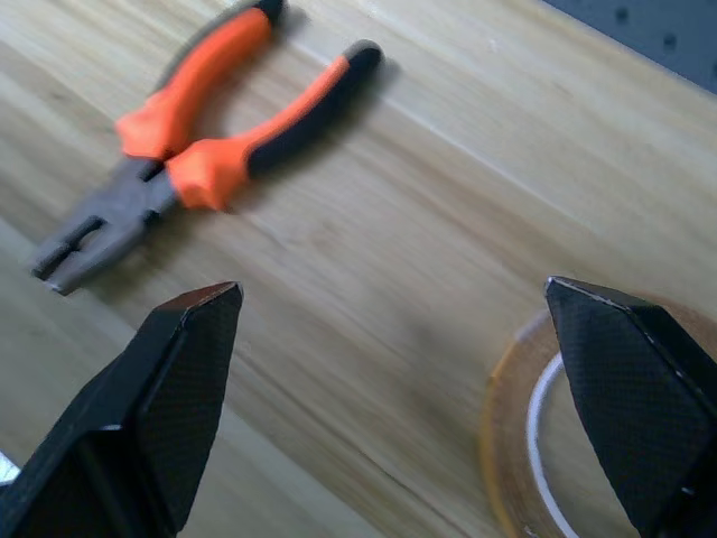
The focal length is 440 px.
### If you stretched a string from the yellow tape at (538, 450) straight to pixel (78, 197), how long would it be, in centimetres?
18.9 cm

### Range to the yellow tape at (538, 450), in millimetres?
144 mm

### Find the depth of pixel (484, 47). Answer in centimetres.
20.9 cm

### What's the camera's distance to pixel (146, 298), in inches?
6.1 in

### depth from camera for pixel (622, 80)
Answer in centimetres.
20.6 cm

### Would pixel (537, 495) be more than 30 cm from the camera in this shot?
no

